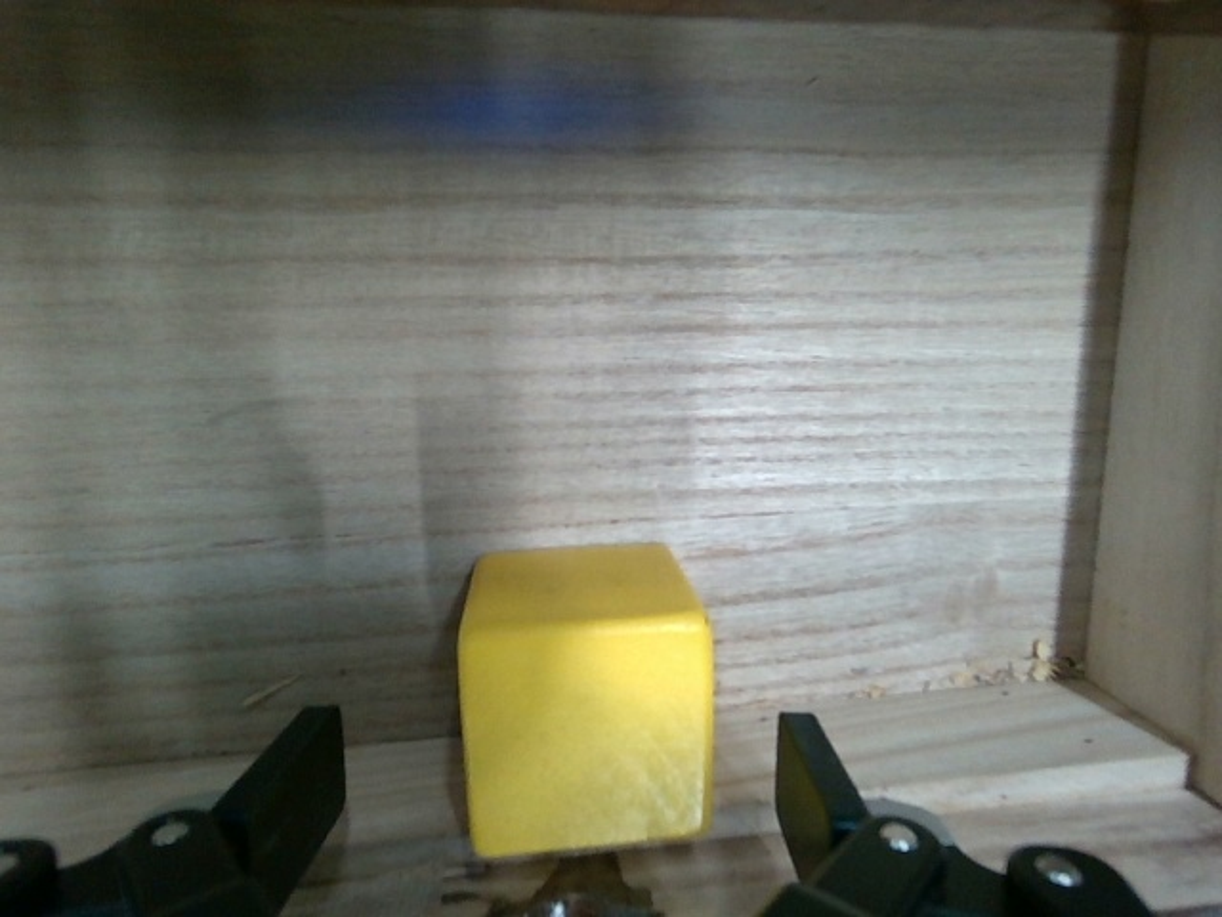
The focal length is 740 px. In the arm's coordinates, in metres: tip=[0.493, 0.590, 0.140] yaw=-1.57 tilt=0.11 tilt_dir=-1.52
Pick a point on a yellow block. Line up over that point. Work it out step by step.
Yellow block: at (585, 690)
Spot straight below the gripper: (567, 730)
Error right in the picture ≈ 0.003 m
Error up in the picture ≈ 0.017 m
Picture right, in the arm's axes = (cos(yaw), sin(yaw)) = (cos(-1.57), sin(-1.57)) = (0.001, -1.000)
Picture up, in the arm's axes = (-sin(yaw), cos(yaw)) = (1.000, 0.001)
Move = error right × picture right + error up × picture up = 0.003 × (0.001, -1.000) + 0.017 × (1.000, 0.001) = (0.017, -0.003) m
Goal = tip + move = (0.493, 0.590) + (0.017, -0.003) = (0.510, 0.587) m
Distance to move = √(0.017² + (-0.003)²) = 0.017 m
Lined up before moving (within 0.02 m)? 0.017 < 0.02, so yes
